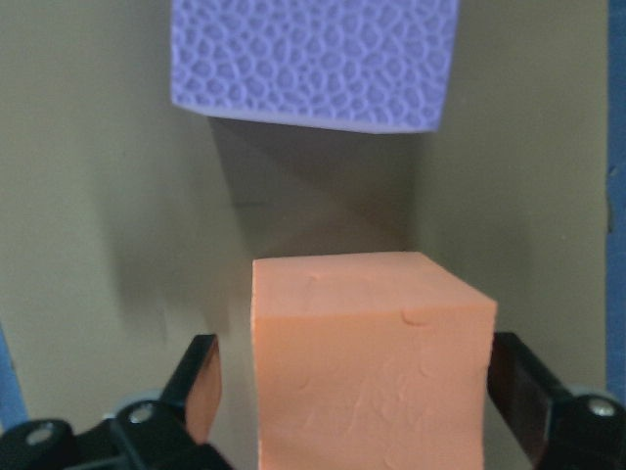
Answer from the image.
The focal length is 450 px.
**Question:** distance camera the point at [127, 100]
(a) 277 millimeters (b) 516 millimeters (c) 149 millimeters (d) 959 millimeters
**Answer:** c

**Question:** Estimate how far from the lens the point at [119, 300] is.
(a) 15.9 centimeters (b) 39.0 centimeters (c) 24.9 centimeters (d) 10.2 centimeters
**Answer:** a

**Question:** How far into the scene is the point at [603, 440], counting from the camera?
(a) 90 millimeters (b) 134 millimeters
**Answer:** a

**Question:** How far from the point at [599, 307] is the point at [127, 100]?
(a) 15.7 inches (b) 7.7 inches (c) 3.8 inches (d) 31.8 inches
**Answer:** b

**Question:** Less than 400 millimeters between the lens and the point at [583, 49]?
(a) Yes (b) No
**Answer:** a

